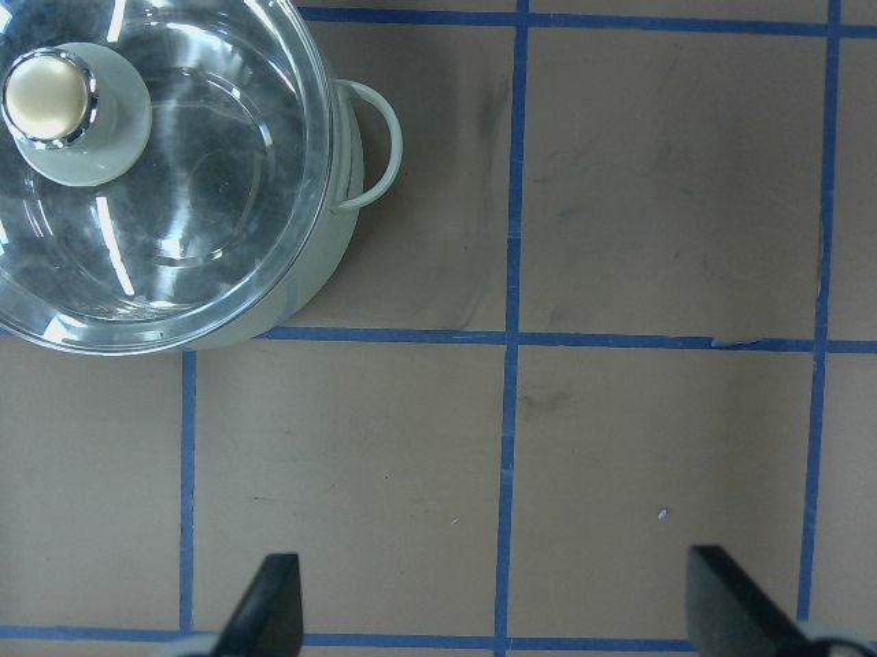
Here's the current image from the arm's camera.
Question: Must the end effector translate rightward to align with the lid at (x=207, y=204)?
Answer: No

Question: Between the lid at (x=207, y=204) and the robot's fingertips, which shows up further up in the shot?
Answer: In the shot, the lid at (x=207, y=204) appears further up.

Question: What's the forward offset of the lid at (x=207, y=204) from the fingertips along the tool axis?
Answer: It's 22.7 cm.

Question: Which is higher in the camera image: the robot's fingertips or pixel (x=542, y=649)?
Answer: In the camera image, the robot's fingertips appear higher than pixel (x=542, y=649).

